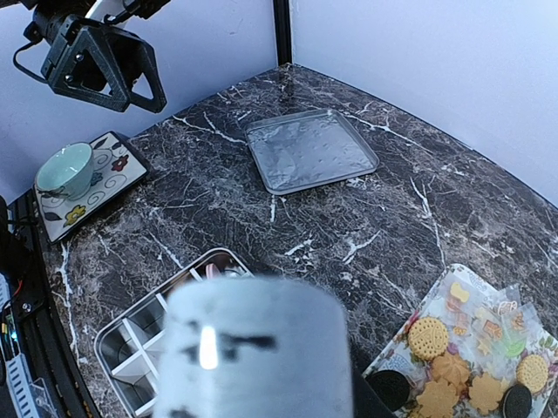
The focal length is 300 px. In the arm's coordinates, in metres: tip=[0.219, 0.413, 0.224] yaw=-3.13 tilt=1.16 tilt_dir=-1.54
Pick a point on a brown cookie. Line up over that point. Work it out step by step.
Brown cookie: at (429, 337)
Spot straight below the gripper: (283, 402)
Error right in the image ≈ 0.157 m
Error up in the image ≈ 0.049 m
Image right, in the arm's axes = (cos(yaw), sin(yaw)) = (cos(-3.13), sin(-3.13)) = (-1.000, -0.012)
Image up, in the arm's axes = (-sin(yaw), cos(yaw)) = (0.012, -1.000)
Move = error right × image right + error up × image up = 0.157 × (-1.000, -0.012) + 0.049 × (0.012, -1.000) = (-0.156, -0.051) m
Target = tip + move = (0.219, 0.413) + (-0.156, -0.051) = (0.063, 0.362) m
Distance to move = √((-0.156)² + (-0.051)²) = 0.164 m
Lined up already (within 0.02 m)? 0.164 ≥ 0.02, so no
